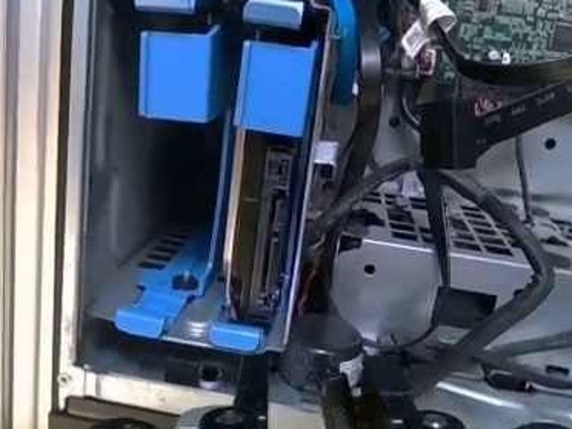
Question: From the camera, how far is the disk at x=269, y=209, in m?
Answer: Roughly 0.196 metres.

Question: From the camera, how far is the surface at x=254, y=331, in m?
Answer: Roughly 0.200 metres.

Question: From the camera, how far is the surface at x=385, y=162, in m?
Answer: Roughly 0.329 metres.

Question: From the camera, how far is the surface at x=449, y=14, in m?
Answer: Roughly 0.215 metres.

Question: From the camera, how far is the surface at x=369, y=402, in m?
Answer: Roughly 0.142 metres.

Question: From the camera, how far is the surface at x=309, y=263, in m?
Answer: Roughly 0.252 metres.

